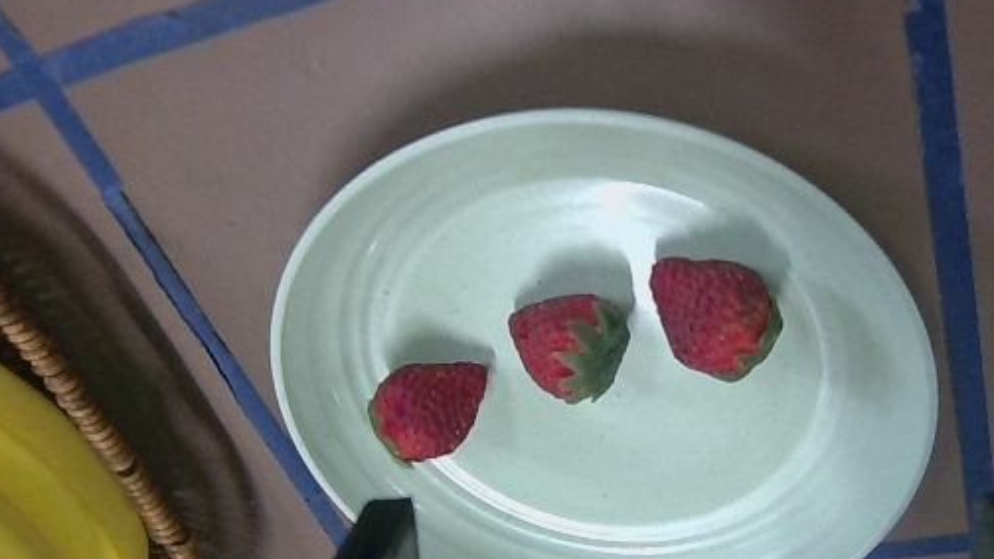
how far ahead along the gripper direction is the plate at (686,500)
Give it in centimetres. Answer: 14.5 centimetres.
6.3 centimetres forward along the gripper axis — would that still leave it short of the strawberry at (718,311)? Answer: Yes.
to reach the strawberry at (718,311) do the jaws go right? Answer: Yes.
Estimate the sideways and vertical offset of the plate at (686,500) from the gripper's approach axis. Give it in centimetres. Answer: 0.6 centimetres to the right, 6.4 centimetres down.
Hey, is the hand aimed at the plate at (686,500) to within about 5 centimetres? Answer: No.
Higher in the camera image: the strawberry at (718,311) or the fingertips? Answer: The strawberry at (718,311).
